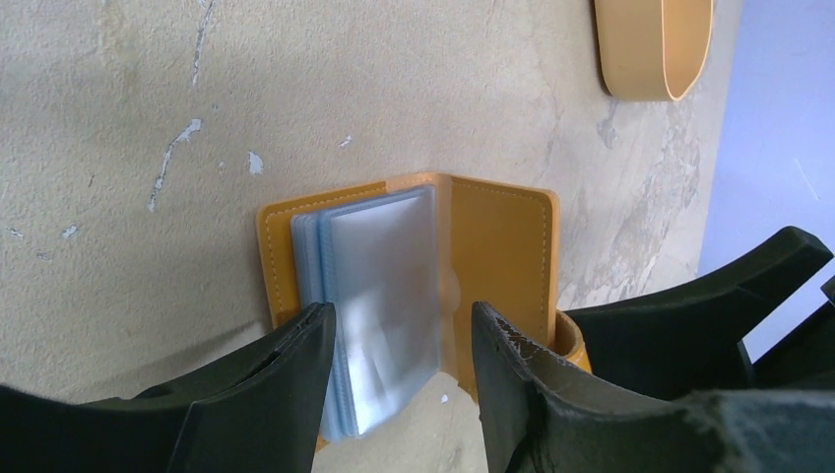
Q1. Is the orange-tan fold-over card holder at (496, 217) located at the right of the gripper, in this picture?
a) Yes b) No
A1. a

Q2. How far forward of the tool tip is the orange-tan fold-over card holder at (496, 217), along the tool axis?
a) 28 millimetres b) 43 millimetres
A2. b

